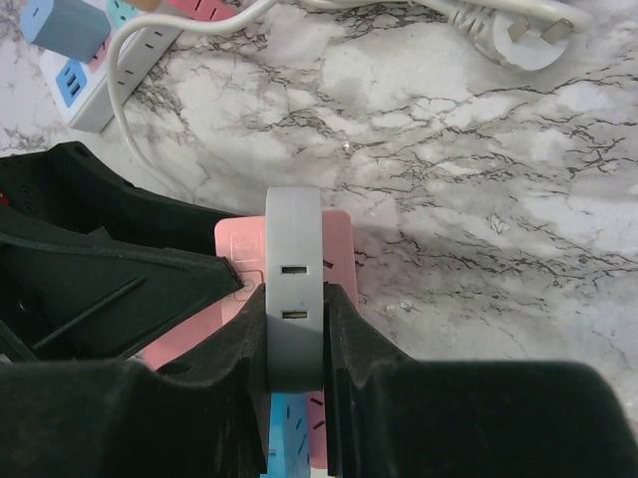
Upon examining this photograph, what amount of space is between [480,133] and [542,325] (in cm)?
10.5

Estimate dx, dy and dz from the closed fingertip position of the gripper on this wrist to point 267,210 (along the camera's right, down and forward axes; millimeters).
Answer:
(-10, -28, -39)

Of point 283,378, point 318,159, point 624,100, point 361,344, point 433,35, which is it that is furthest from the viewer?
point 318,159

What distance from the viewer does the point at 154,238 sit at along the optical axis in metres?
0.22

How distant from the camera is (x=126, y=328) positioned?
6.30 inches

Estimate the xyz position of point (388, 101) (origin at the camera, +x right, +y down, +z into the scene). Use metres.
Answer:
(0.039, -0.084, 0.233)

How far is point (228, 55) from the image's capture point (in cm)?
28.7

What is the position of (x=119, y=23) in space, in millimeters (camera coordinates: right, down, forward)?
(-156, -168, 297)

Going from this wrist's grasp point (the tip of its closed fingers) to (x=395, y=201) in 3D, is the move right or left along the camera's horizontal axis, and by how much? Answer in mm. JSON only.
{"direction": "right", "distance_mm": 49}

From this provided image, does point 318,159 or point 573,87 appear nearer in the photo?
point 573,87

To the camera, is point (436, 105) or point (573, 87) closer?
point (573, 87)

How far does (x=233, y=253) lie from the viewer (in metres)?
0.17

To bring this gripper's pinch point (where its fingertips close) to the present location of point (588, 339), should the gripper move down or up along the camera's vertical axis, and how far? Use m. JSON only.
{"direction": "down", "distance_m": 0.029}

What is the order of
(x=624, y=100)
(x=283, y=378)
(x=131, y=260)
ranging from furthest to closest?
(x=624, y=100)
(x=131, y=260)
(x=283, y=378)

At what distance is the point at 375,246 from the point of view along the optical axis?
0.24 meters

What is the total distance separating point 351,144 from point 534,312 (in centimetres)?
14.1

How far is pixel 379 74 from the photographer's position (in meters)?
0.23

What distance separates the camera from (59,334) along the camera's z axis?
0.15 meters

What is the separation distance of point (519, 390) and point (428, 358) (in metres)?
0.21

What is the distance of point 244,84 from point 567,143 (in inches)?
8.24

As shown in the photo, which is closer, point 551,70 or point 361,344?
point 361,344

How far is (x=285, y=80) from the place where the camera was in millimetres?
265

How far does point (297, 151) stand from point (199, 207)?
79 millimetres

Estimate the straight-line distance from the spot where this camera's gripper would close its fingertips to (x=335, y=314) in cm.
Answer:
4.1

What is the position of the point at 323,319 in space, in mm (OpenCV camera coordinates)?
(0, 23, 117)

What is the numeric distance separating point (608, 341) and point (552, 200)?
2.86 inches

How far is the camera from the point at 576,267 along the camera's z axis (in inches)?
7.54
